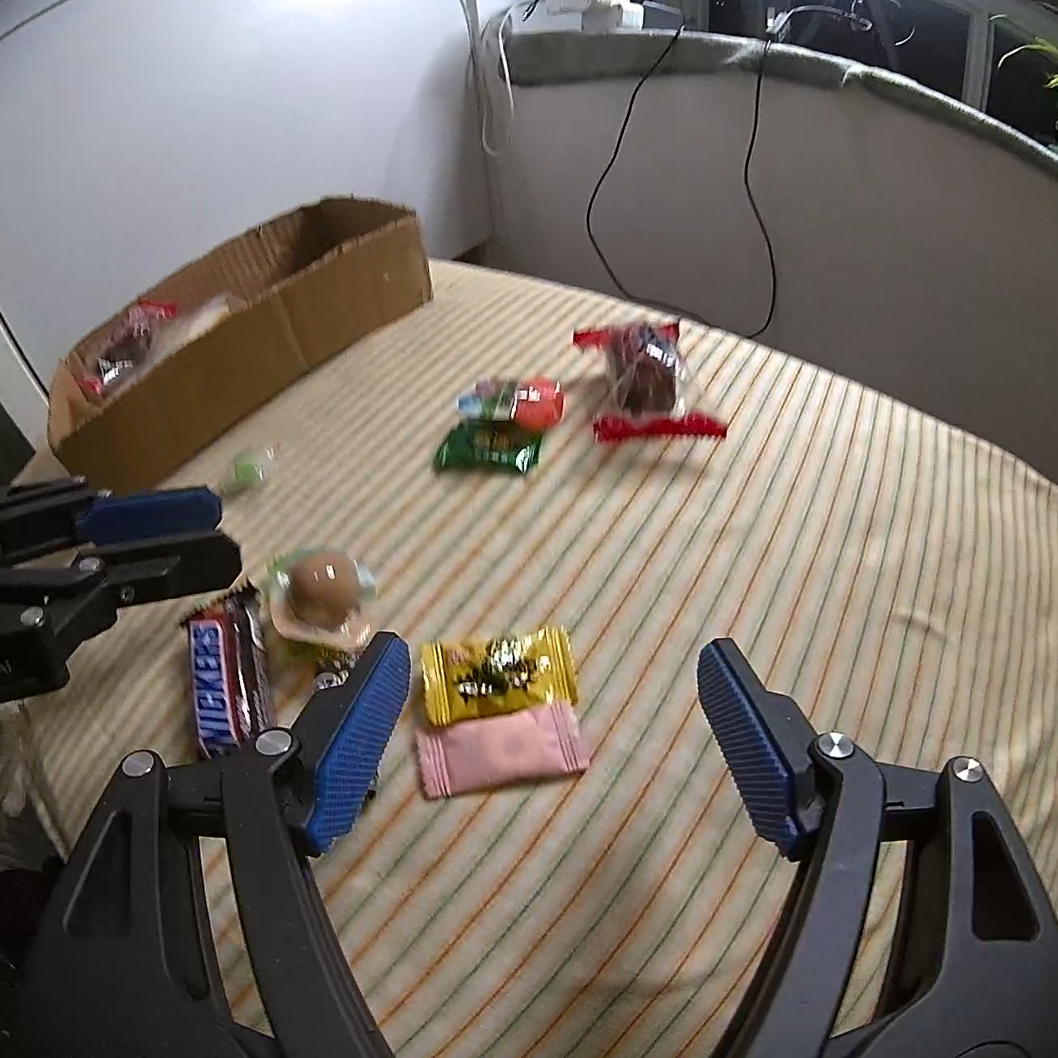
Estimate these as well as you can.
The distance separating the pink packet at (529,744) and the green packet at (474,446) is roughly 0.12 m.
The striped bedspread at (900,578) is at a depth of 0.16 m.
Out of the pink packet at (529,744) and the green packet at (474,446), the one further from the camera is the green packet.
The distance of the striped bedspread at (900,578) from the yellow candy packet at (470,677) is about 0.16 m.
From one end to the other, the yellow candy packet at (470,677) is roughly 0.05 m.
